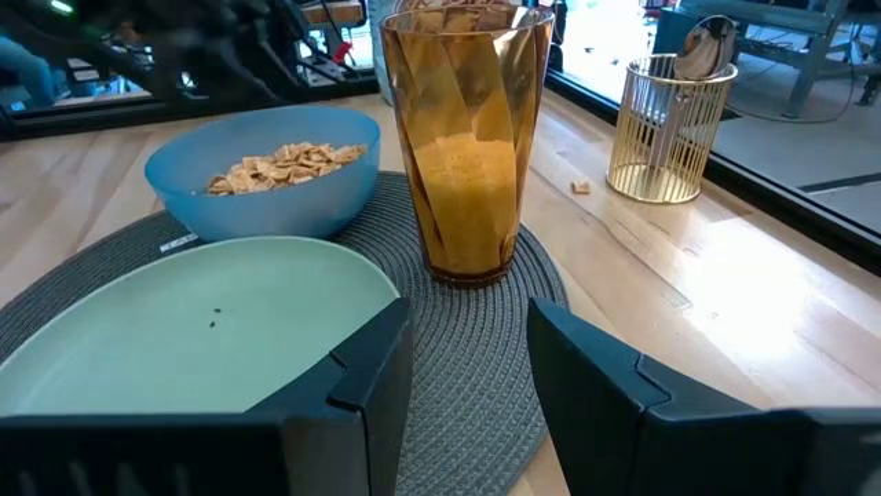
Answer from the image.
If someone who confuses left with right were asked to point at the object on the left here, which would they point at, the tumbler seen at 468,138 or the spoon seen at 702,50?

the spoon

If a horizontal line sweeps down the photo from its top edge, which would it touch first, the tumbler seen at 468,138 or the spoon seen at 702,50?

the spoon

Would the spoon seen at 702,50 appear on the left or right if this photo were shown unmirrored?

right

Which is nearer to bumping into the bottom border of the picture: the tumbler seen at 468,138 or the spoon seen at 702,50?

the tumbler

